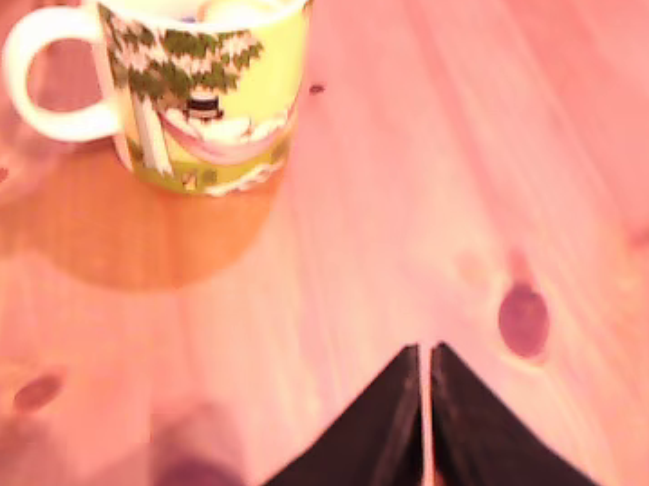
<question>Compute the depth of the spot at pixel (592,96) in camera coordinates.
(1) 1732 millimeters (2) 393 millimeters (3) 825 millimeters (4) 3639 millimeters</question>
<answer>2</answer>
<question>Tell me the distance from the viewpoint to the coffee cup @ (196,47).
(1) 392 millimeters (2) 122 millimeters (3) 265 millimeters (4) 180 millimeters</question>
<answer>3</answer>
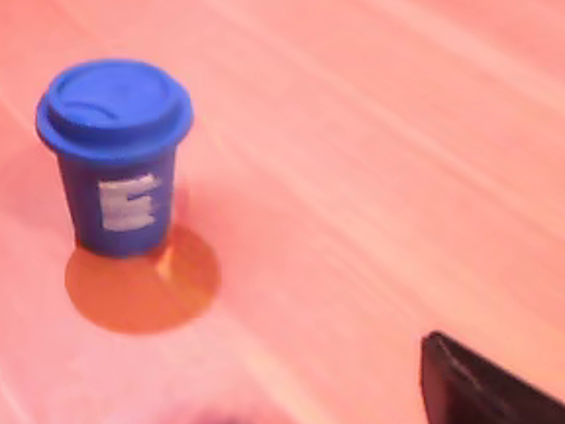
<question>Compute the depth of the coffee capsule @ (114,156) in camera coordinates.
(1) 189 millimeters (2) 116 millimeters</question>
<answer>1</answer>
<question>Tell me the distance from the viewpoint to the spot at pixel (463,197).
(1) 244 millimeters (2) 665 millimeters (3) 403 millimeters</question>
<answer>1</answer>
